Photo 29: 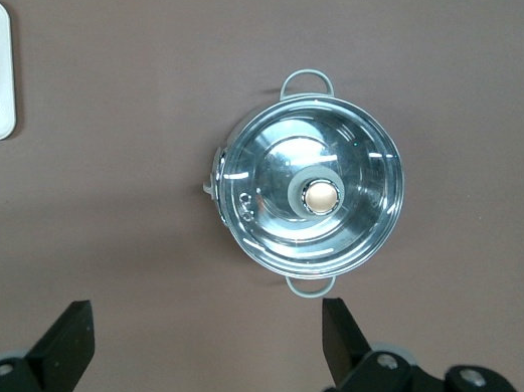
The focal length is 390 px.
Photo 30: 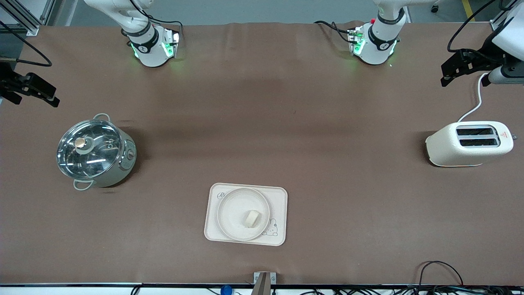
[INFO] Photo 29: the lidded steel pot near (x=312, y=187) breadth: 24.7 cm
